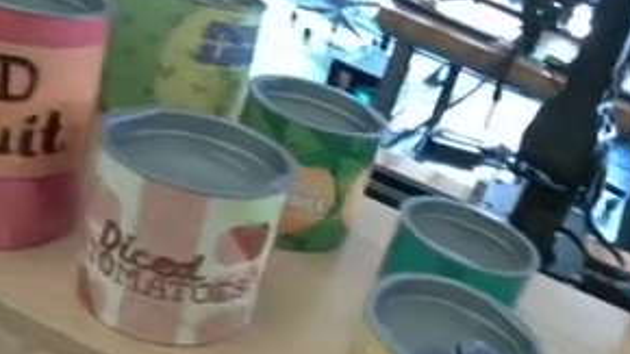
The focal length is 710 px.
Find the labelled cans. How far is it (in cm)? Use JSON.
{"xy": [185, 211], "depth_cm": 20.7}
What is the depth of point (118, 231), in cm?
21.3
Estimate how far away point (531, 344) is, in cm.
24.3
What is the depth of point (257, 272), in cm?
23.6
